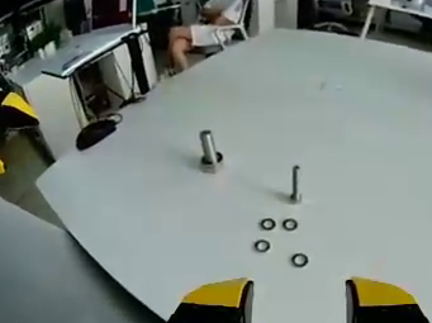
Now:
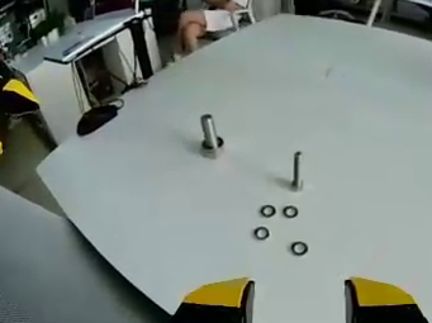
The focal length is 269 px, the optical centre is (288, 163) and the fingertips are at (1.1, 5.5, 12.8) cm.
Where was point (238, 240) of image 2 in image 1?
[238, 253]
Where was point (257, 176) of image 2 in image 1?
[256, 190]
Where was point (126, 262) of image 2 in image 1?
[124, 274]
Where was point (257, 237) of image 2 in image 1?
[257, 250]
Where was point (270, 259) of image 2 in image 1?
[271, 270]
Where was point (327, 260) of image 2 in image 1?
[327, 270]
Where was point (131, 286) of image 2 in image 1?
[130, 297]
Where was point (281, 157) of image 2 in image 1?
[280, 172]
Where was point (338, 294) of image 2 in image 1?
[339, 296]
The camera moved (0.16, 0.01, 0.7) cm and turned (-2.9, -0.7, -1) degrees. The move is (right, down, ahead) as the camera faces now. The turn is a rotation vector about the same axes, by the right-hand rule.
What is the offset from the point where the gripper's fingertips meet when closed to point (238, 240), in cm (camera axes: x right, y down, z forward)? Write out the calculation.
In image 1: (238, 253)
Lens distortion: small
Without the rotation = (238, 253) rotated by (2.9, 0.7, 1) degrees = (241, 237)
Disparity in x = 241 - 238 = 3 px, too small to triangulate
Depth: about 28.9 cm
Right of the camera: about -5.6 cm
Down from the camera: about 8.6 cm
From the fingertips = (right, down, depth) - fingertips = (-5.6, 8.6, 28.9) - (1.1, 5.5, 12.8) = (-6.7, 3.1, 16.1) cm
Between the fingers? no
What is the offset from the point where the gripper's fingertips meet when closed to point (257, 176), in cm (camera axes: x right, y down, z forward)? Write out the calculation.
In image 1: (256, 190)
Lens distortion: small
Without the rotation = (256, 190) rotated by (2.9, 0.7, 1) degrees = (259, 176)
Disparity in x = 259 - 257 = 2 px, too small to triangulate
Depth: about 36.1 cm
Right of the camera = (x - centre x) * depth / focal length = (257 - 288) * 36.1 / 269 = -4.2 cm
Down from the camera = (y - centre y) * depth / focal length = (176 - 163) * 36.1 / 269 = 1.7 cm
From the fingertips = (right, down, depth) - fingertips = (-4.2, 1.7, 36.1) - (1.1, 5.5, 12.8) = (-5.3, -3.8, 23.3) cm
Between the fingers? no
